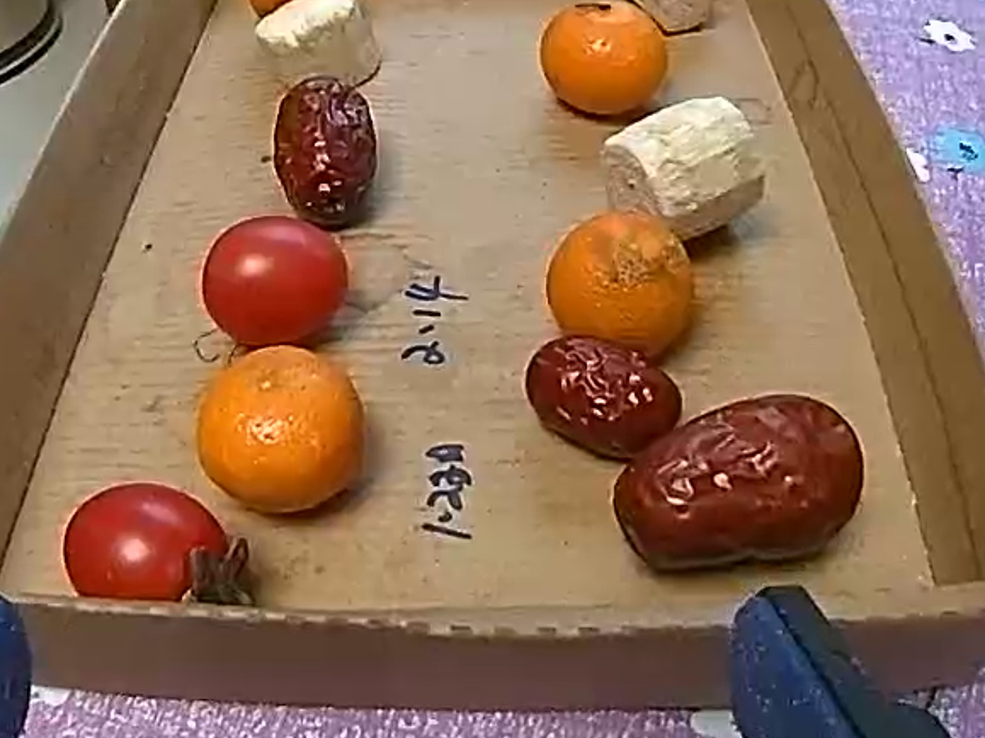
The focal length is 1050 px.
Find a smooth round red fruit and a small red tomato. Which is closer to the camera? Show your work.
Smooth round red fruit: at (131, 541), depth ≈ 18.0 cm
Small red tomato: at (273, 272), depth ≈ 22.7 cm
Compare the depths: 18.0 < 22.7
Closer: smooth round red fruit
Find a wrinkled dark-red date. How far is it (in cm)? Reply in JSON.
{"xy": [754, 480], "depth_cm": 17.3}
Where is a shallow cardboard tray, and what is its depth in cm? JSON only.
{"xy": [84, 349], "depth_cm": 25.4}
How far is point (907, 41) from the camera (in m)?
0.33
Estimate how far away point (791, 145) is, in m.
0.28
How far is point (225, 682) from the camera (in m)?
0.18
